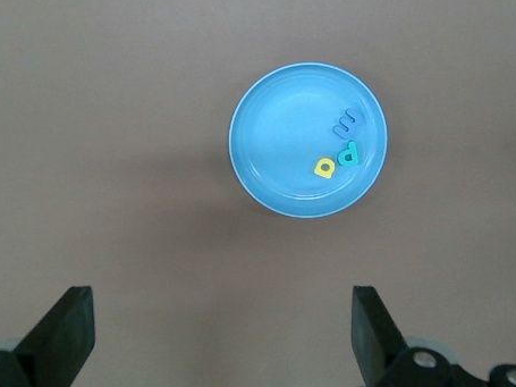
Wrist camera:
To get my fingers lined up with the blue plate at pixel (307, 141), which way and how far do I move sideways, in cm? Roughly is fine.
right: 8 centimetres
